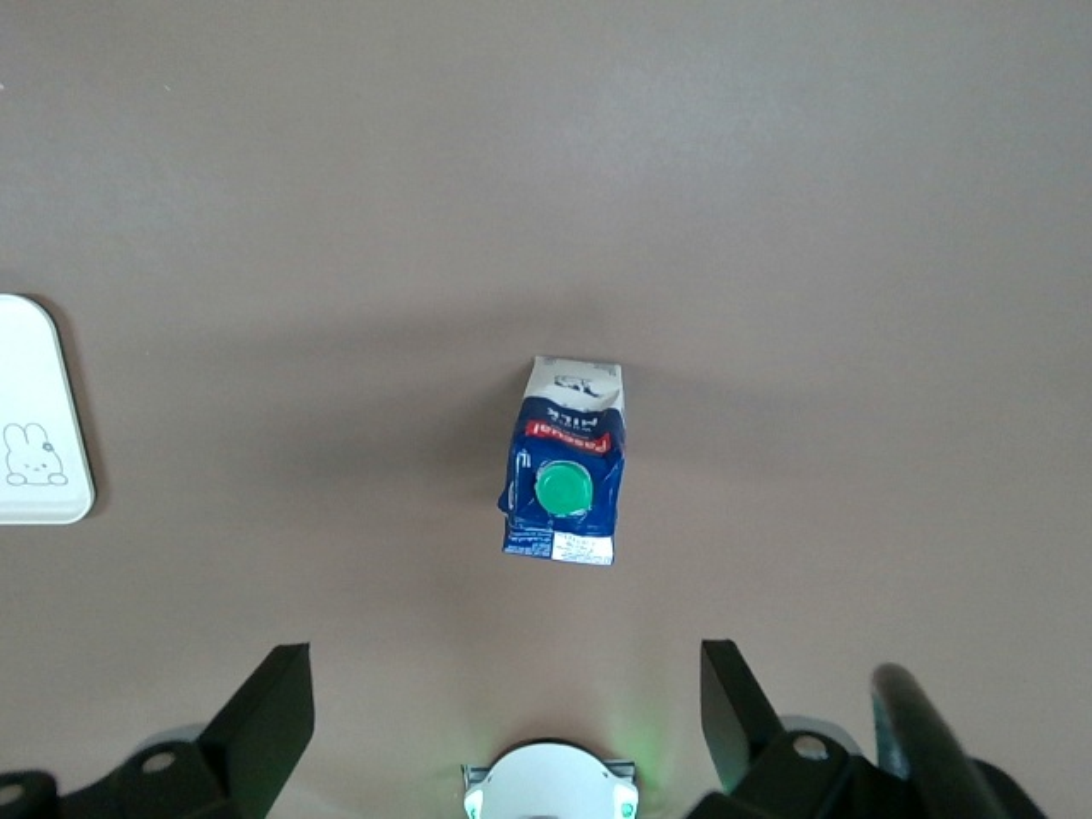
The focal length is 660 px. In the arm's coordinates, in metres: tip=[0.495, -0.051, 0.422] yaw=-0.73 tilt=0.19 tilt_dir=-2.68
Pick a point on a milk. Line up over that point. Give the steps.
Milk: pixel (567, 463)
Where the gripper would land: (566, 341)
Error right in the picture ≈ 0.006 m
Error up in the picture ≈ -0.037 m
Picture right, in the arm's axes = (cos(yaw), sin(yaw)) = (cos(-0.73), sin(-0.73)) = (0.745, -0.667)
Picture up, in the arm's axes = (-sin(yaw), cos(yaw)) = (0.667, 0.745)
Move = error right × picture right + error up × picture up = 0.006 × (0.745, -0.667) + (-0.037) × (0.667, 0.745) = (-0.020, -0.032) m
Goal = tip + move = (0.495, -0.051) + (-0.020, -0.032) = (0.475, -0.083) m
Distance to move = √((-0.020)² + (-0.032)²) = 0.038 m
Lined up before moving (within 0.02 m)? 0.038 ≥ 0.02, so no
